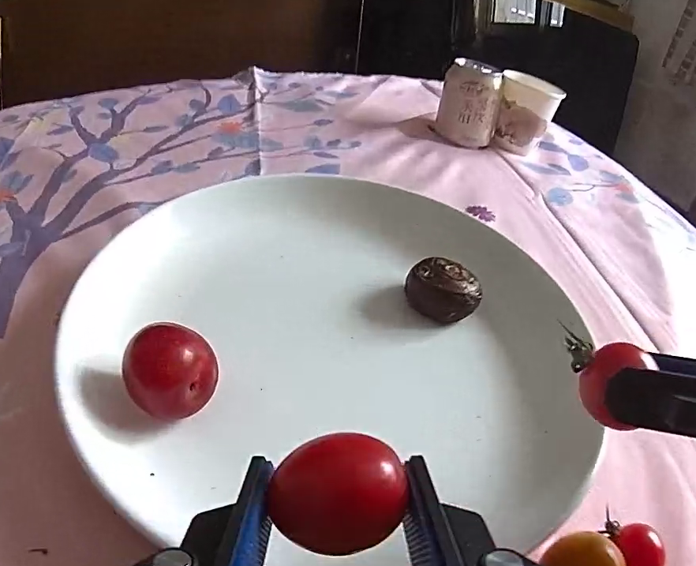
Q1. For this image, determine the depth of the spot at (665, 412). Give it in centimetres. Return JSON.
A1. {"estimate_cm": 12.1}

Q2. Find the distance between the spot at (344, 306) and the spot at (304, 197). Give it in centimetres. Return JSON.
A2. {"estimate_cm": 8.6}

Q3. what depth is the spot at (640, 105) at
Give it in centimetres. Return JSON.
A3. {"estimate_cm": 137.8}

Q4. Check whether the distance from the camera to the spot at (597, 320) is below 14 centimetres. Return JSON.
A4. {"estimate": false}

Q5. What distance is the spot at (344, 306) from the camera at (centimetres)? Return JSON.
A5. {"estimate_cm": 26.1}

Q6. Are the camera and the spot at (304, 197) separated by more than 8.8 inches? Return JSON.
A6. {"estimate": true}

